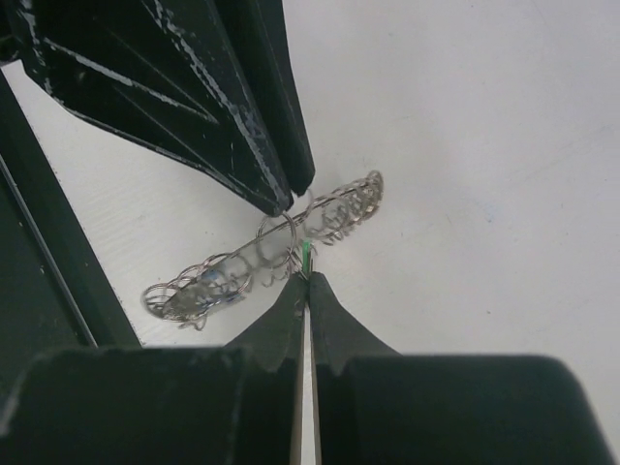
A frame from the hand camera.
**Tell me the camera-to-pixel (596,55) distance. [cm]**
34.9

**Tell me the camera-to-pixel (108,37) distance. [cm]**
10.5

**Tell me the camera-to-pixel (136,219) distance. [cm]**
29.9

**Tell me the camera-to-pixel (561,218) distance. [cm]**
33.2

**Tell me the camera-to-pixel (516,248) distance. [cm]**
32.6

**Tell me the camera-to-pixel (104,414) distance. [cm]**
3.0

